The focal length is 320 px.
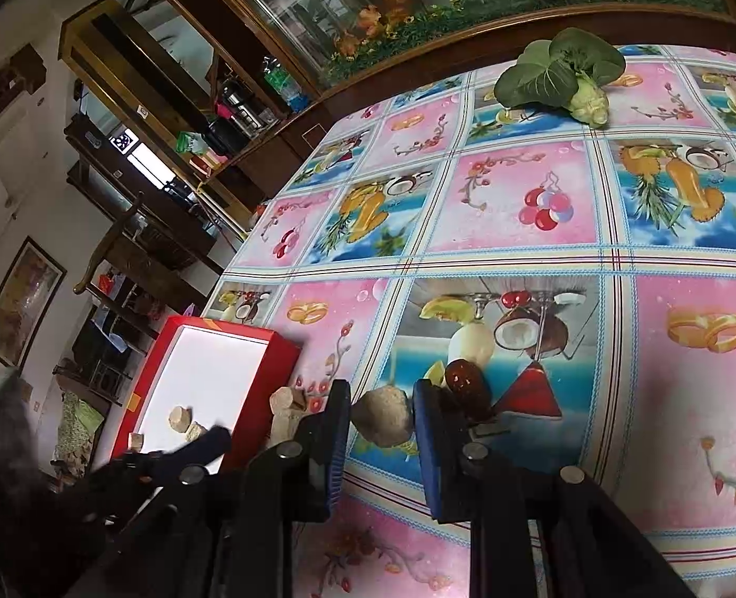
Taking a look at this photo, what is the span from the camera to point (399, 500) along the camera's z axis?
0.14 m

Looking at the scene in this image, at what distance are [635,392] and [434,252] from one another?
0.535ft

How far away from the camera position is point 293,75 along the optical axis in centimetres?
114.1

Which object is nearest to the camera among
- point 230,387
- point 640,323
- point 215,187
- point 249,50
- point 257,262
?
point 640,323

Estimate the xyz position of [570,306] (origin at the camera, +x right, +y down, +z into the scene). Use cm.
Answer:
(10.7, 0.3, 14.7)

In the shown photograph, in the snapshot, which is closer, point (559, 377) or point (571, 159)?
point (559, 377)

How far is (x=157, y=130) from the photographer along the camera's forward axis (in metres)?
1.57

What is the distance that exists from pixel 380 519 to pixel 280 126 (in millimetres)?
1531

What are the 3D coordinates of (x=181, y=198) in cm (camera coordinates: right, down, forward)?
(-231.3, -126.1, 339.8)

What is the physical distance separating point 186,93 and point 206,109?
20.4 cm

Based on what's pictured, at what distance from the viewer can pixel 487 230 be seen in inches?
8.34

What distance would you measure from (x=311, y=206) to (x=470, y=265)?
26.5 cm

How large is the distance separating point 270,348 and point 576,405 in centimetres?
19.9

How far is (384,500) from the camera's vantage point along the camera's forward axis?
14.5 centimetres

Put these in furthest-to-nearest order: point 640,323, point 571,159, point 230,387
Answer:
point 230,387 → point 571,159 → point 640,323

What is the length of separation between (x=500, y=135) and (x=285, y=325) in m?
0.28

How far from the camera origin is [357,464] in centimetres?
16.6

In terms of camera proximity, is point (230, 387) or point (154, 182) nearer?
point (230, 387)

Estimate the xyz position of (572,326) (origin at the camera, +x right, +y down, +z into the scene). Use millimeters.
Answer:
(104, 14, 141)

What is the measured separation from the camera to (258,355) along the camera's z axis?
10.69 inches

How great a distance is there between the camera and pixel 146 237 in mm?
3453

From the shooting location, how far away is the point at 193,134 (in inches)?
61.71
